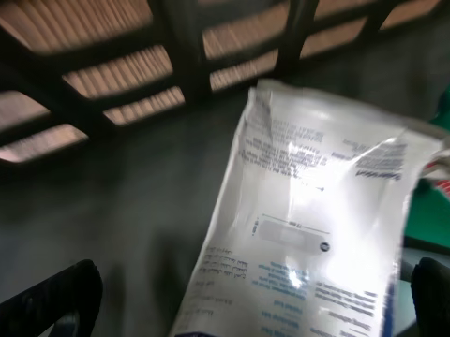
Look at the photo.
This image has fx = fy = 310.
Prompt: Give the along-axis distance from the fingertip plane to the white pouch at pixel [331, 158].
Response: 1.2 in in the pointing direction.

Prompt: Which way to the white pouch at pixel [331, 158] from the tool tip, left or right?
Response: Should be right.

